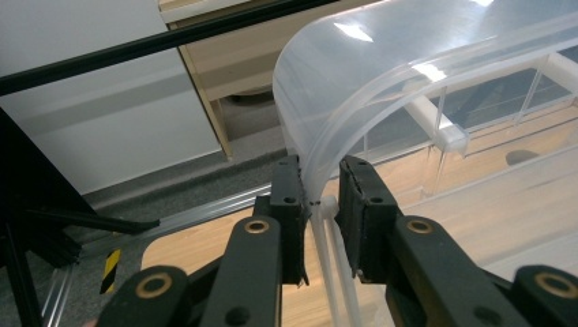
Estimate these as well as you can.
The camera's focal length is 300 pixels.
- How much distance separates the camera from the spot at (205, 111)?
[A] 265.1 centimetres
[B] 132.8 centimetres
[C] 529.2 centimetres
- [B]
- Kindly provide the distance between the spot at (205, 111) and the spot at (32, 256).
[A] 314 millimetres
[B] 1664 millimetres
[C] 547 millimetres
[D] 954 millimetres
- [D]
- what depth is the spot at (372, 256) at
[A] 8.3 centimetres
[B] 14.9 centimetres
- [A]
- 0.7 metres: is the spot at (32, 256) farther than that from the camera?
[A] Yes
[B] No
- [A]
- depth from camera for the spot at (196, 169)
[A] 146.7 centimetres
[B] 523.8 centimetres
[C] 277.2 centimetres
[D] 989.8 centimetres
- [A]
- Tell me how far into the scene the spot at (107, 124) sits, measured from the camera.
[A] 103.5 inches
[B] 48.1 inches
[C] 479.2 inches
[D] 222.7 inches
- [B]
